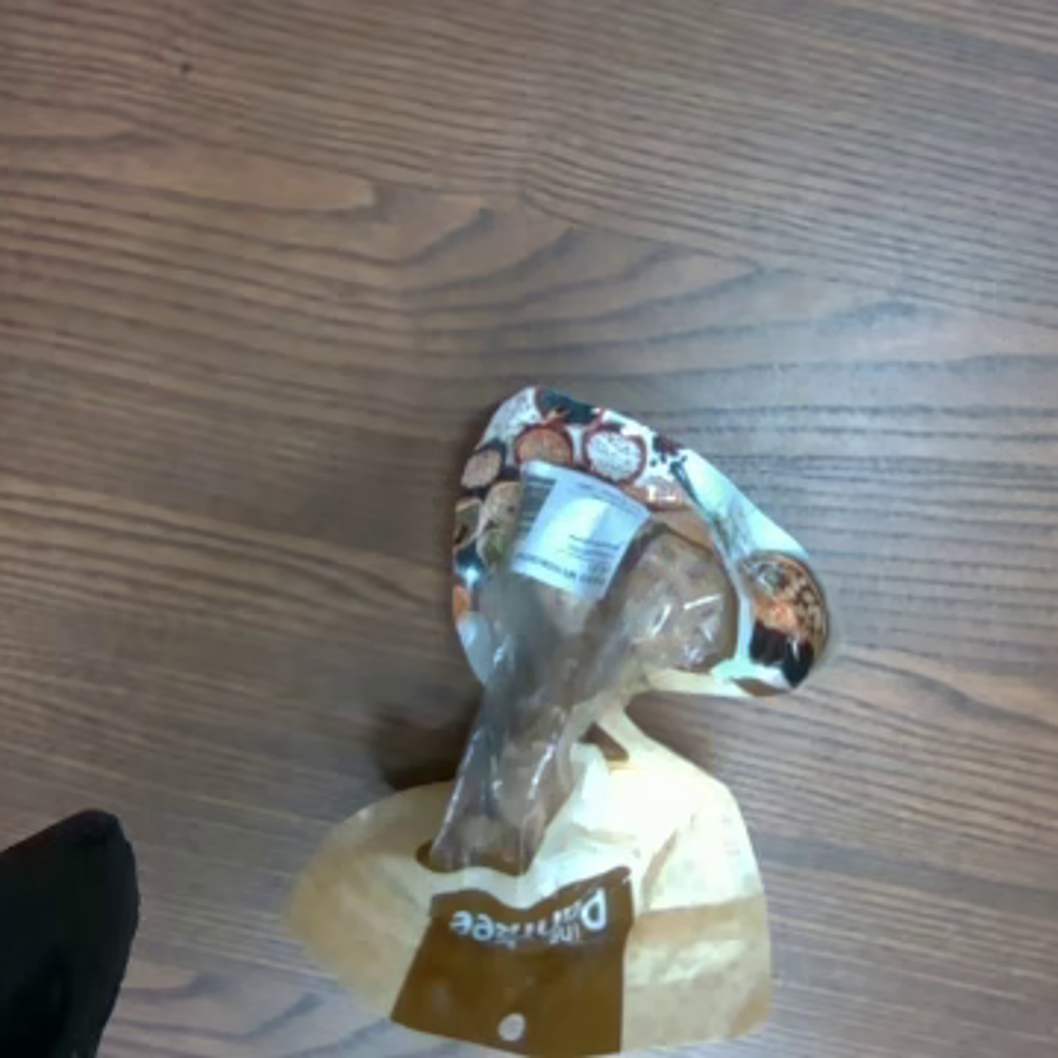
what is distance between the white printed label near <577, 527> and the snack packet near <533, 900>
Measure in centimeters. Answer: 11.4
